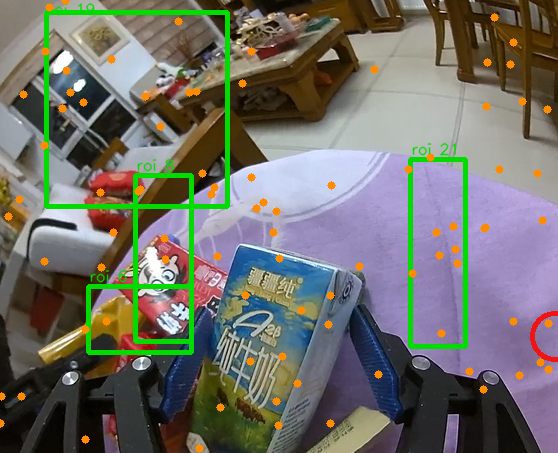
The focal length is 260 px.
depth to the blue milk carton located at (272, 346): 0.086 metres
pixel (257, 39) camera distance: 1.499 metres
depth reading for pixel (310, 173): 0.176 metres
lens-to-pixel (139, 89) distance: 2.520 metres
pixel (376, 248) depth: 0.127 metres
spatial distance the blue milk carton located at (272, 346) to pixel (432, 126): 1.348 metres
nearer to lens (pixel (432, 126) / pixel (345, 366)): pixel (345, 366)
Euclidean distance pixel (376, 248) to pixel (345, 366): 0.061 metres
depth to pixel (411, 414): 0.052 metres
